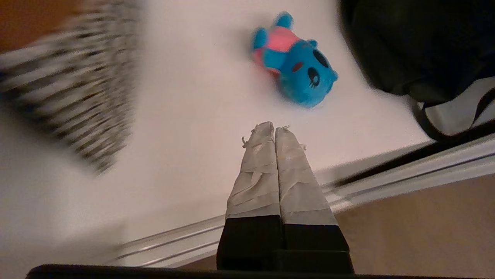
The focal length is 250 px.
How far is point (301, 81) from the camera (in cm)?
39.7
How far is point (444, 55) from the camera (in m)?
0.463
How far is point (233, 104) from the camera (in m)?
0.426
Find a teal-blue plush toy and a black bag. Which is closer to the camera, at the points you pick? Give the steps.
Teal-blue plush toy: pixel (287, 54), depth: about 41.4 cm
Black bag: pixel (422, 41), depth: about 47.9 cm
Comparison: 41.4 < 47.9
Answer: teal-blue plush toy
